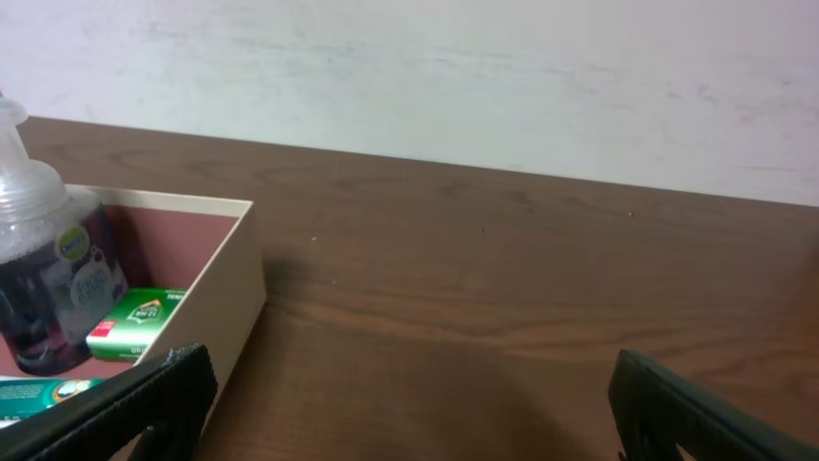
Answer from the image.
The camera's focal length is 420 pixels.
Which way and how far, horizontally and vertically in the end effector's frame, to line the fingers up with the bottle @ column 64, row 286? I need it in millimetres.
In the gripper's own frame, pointing the fingers straight at the bottle @ column 64, row 286 calls for a shift of 207 millimetres to the left and 63 millimetres down.
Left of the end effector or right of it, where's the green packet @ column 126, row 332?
Easy: left.
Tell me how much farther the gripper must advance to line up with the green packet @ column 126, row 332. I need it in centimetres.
Still 13.8 centimetres.
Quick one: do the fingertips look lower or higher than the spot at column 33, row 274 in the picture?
The fingertips are lower in the picture.
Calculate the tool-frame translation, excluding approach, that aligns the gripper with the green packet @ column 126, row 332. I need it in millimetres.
The gripper should go 179 millimetres to the left and 98 millimetres down.
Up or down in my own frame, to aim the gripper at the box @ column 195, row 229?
In the gripper frame, the vertical direction toward the box @ column 195, row 229 is down.
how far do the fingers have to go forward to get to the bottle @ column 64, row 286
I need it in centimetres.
The bottle @ column 64, row 286 is 13.8 centimetres ahead.
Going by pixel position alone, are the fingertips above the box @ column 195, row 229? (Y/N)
N.
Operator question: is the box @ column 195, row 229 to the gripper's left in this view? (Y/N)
Y
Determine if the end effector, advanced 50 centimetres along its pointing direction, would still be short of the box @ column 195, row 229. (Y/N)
N
